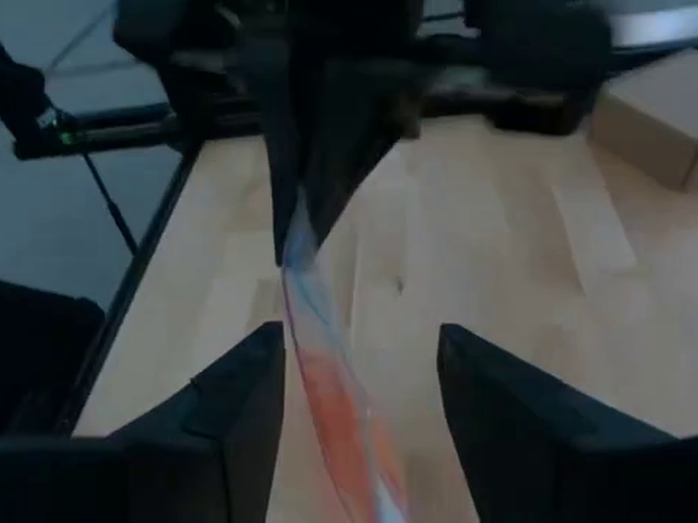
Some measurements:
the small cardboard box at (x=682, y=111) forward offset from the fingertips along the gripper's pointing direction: 30.3 centimetres
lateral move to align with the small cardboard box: Right 28.9 centimetres
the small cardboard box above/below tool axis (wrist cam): Up 3.8 centimetres
